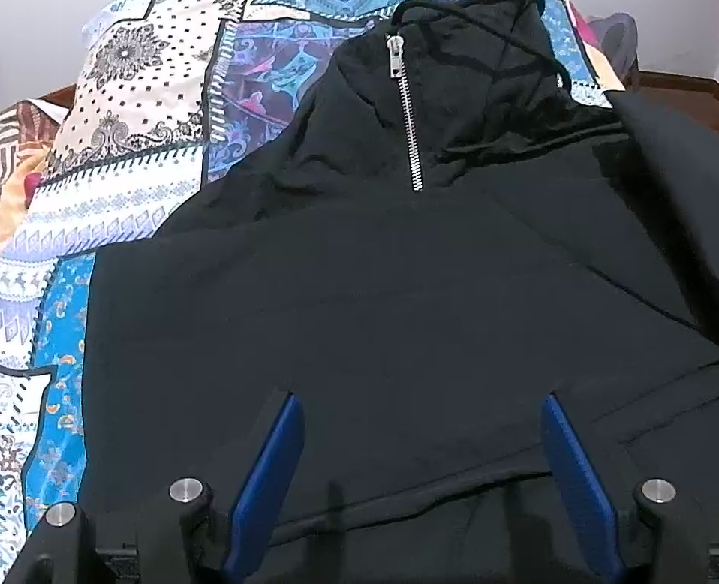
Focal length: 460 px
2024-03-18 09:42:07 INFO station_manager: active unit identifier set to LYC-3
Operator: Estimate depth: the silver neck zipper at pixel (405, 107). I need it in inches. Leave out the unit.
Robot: 11.2
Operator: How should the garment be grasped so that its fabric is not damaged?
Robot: Gently, by a fold of fabric.
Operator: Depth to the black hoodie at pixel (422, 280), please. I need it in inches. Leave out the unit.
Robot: 10.2
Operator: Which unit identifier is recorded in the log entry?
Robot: The recorded unit identifier is LYC-3.
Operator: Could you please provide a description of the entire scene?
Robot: A black garment with a hood, a drawstring and a metal zipper lies spread over a multicolored patchwork-style cover. Two gripper fingers with blue pads extend into view from the bottom edge. A pale wall is visible in the upper corners of the background.
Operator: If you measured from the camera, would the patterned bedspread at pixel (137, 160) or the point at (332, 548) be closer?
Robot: point at (332, 548)
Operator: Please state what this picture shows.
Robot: The picture shows a black hooded garment with a silver zipper at the neck, laid out on a colorful patterned bedspread, with gripper fingers in the foreground.
